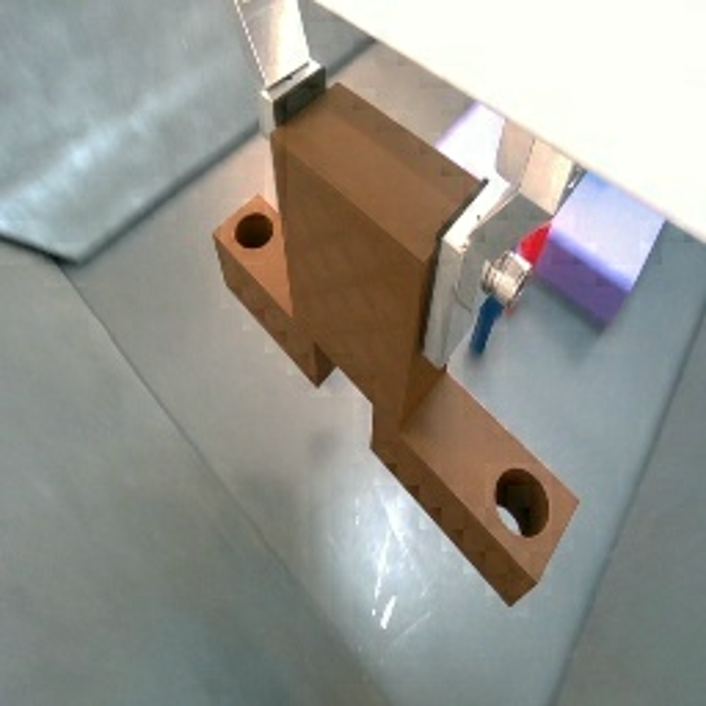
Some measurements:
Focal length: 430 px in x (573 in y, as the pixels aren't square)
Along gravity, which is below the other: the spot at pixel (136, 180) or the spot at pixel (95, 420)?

spot at pixel (136, 180)

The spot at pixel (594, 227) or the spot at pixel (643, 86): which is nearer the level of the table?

spot at pixel (594, 227)

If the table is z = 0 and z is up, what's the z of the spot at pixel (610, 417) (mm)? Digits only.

0

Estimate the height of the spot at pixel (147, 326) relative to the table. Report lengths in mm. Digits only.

0

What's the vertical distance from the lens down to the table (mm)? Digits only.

364

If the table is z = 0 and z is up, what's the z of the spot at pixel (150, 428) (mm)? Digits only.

27

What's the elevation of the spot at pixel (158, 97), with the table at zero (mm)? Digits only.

61

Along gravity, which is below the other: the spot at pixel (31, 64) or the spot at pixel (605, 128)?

spot at pixel (31, 64)

